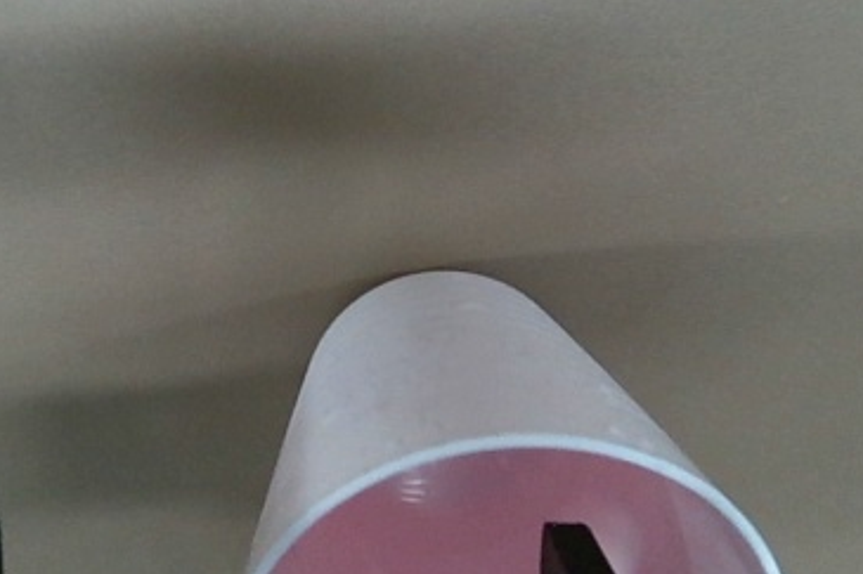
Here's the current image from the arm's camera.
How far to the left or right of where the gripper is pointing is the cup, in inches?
Right: 1.0 inches.
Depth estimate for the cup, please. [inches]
Approximately 4.8 inches.
